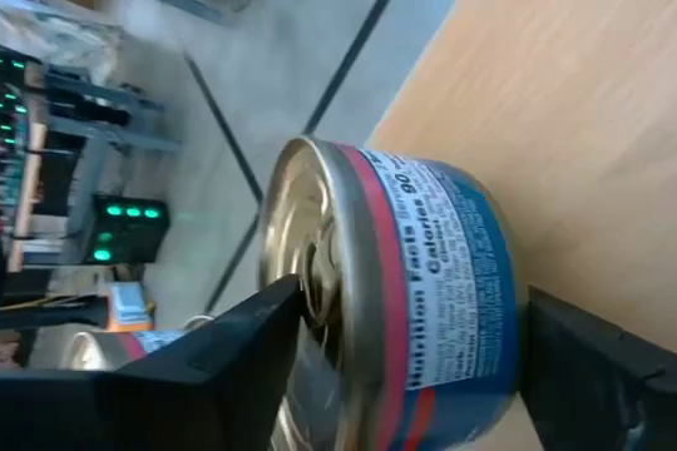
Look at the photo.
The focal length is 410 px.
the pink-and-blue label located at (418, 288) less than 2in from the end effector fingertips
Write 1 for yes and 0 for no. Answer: 1
